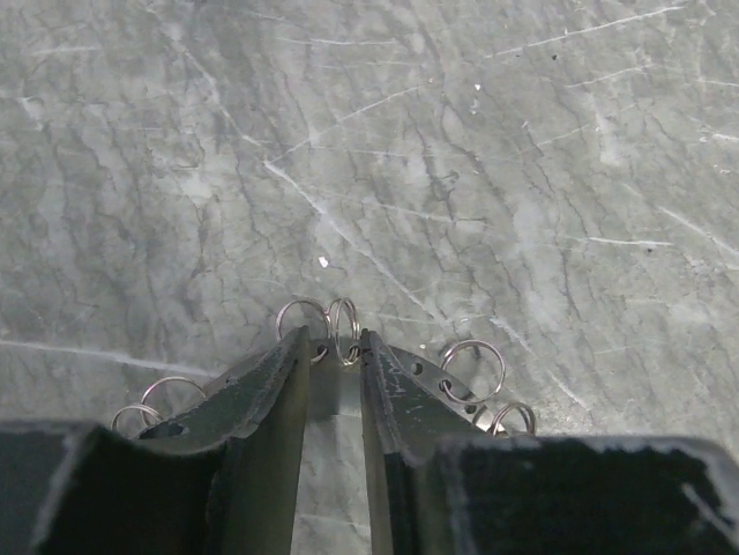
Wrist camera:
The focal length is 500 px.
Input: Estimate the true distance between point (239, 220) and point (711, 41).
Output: 0.211 meters
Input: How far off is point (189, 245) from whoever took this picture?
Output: 0.189 meters
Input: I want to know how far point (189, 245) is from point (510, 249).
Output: 0.123 meters
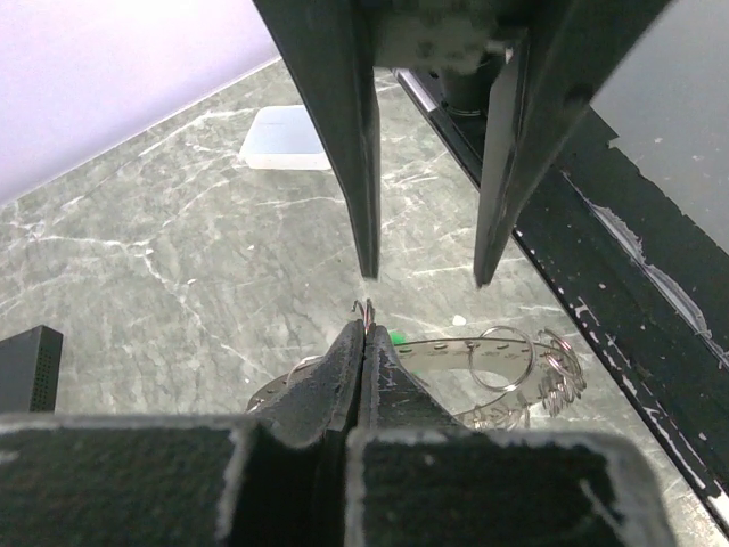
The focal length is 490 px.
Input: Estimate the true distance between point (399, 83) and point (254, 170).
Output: 0.183 meters
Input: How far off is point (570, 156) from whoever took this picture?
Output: 0.421 meters
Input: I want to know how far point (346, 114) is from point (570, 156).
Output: 0.345 meters
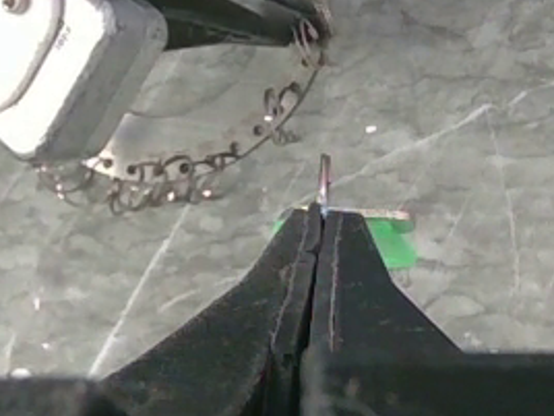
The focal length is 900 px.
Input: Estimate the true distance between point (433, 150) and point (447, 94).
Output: 0.023 meters
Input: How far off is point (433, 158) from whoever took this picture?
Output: 0.341 meters
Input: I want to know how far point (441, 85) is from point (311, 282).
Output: 0.249 meters
